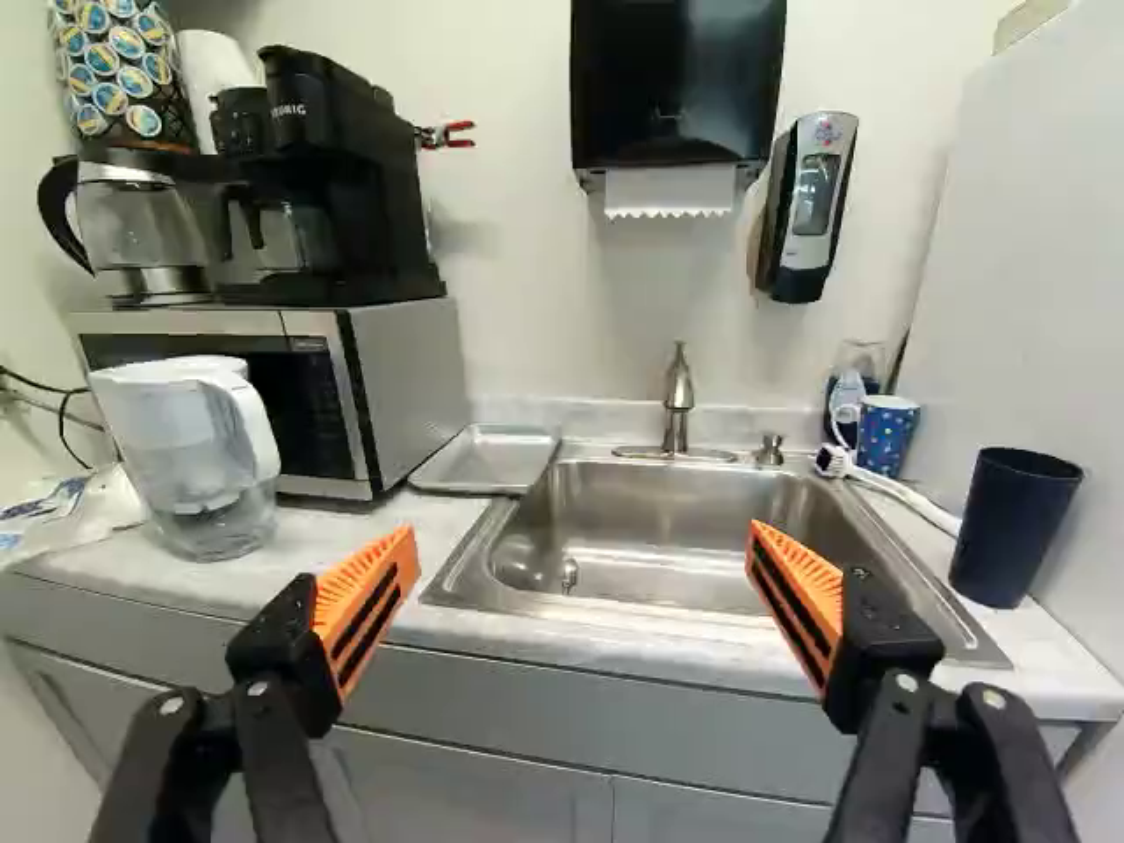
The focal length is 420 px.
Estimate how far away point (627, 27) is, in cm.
55.4
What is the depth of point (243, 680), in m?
0.102
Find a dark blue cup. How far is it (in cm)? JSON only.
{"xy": [1012, 529], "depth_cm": 43.1}
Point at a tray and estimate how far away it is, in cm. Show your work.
Location: (487, 461)
Opposite edges: (429, 459), (550, 459)
Span in the image = 550 - 429 = 121 px
True span ~ 23.6 cm
Depth = focal length * true span / span in the image = 420 * 23.6 / 121 = 81.9 cm
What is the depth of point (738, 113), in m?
0.569
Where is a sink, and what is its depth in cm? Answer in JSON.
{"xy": [659, 543], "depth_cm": 87.6}
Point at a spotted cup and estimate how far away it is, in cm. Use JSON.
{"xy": [889, 434], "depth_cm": 72.8}
